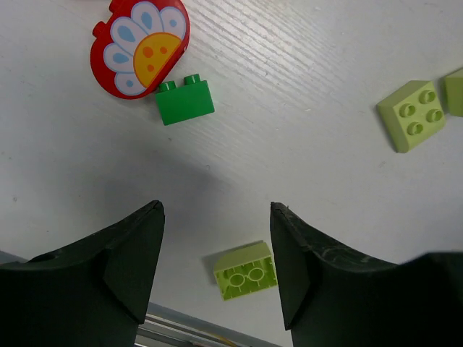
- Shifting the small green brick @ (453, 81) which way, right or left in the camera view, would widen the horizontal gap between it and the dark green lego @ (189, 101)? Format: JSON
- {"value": "right"}
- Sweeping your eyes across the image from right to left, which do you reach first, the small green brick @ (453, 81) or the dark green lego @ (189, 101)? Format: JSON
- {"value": "the small green brick"}
